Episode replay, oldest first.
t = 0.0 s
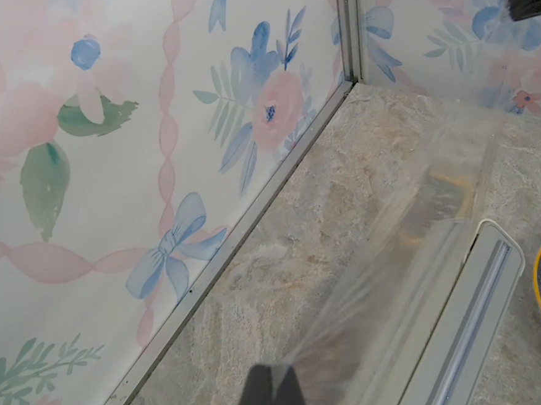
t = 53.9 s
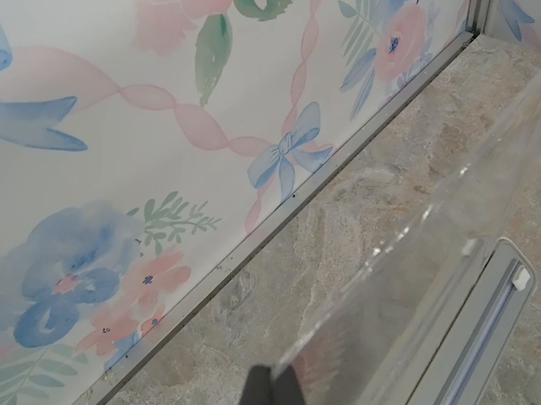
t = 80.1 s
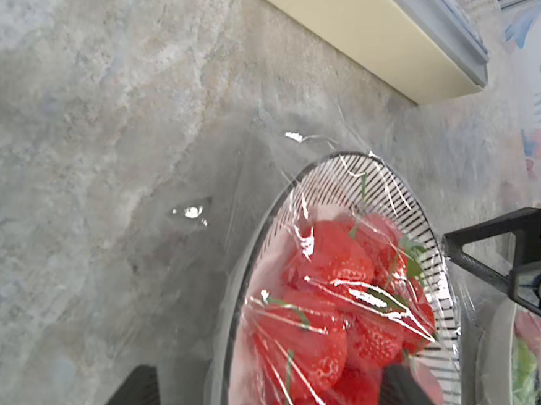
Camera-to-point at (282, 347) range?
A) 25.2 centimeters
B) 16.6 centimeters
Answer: B) 16.6 centimeters
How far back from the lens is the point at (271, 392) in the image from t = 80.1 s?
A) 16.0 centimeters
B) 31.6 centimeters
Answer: A) 16.0 centimeters
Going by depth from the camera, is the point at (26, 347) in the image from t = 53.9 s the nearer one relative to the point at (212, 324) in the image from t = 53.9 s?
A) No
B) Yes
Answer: B) Yes
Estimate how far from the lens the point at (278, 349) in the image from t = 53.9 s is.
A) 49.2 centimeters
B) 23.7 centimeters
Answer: A) 49.2 centimeters
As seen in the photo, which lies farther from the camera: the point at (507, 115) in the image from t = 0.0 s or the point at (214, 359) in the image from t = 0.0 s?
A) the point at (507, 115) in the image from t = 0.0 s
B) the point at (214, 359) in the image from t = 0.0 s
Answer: A) the point at (507, 115) in the image from t = 0.0 s
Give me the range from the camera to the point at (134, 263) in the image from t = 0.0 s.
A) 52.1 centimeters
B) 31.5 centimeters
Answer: A) 52.1 centimeters
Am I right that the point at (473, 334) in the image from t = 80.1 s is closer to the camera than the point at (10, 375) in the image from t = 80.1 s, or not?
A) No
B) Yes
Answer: A) No
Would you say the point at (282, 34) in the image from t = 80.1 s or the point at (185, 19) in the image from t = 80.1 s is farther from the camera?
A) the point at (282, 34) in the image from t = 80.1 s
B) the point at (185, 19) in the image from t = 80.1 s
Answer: A) the point at (282, 34) in the image from t = 80.1 s
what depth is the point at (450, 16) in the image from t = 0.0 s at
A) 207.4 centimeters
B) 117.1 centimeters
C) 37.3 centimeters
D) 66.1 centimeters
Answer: D) 66.1 centimeters
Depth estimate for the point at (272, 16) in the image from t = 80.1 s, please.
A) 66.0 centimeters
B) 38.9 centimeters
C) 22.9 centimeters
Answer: C) 22.9 centimeters
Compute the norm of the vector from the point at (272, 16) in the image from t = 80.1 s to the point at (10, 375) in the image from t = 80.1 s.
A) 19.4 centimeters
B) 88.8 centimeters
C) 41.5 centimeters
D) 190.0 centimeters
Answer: A) 19.4 centimeters
